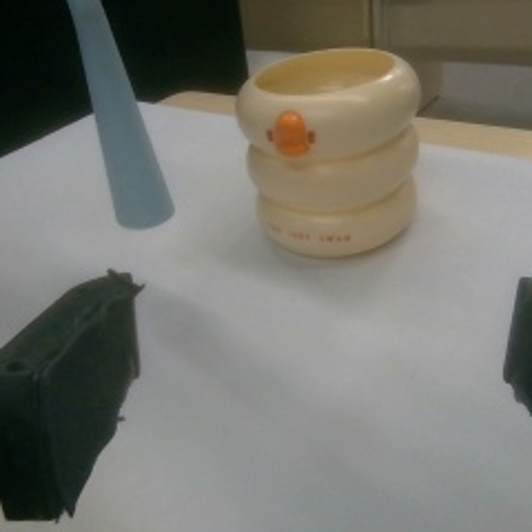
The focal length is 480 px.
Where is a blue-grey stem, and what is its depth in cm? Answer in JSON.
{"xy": [134, 174], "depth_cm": 23.1}
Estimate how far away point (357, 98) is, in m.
0.239
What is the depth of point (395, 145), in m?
0.263
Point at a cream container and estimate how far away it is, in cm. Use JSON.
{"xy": [326, 105], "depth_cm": 23.7}
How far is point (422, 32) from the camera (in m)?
1.620
